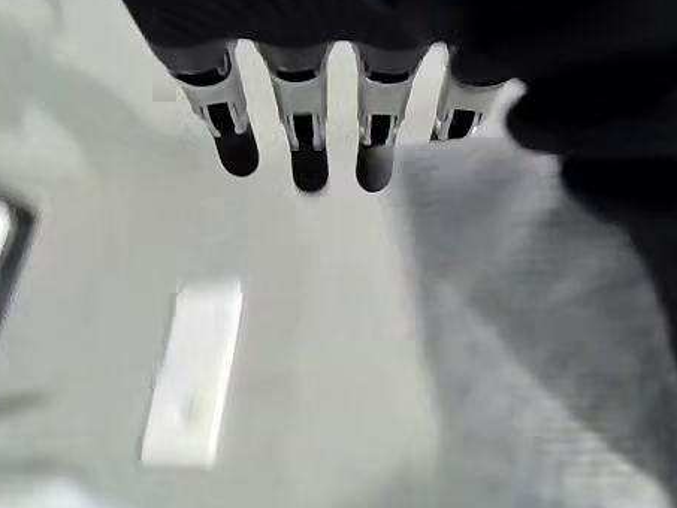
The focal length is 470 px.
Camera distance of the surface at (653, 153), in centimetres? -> It's about 10.2 cm away.
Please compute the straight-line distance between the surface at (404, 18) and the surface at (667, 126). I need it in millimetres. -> Just about 55 mm.
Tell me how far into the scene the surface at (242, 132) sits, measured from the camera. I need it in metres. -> 0.160 m or so.
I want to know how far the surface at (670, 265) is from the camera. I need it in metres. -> Its depth is about 0.151 m.
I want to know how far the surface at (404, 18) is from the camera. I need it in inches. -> 3.4 in.
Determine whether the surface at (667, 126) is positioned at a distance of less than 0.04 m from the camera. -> nope
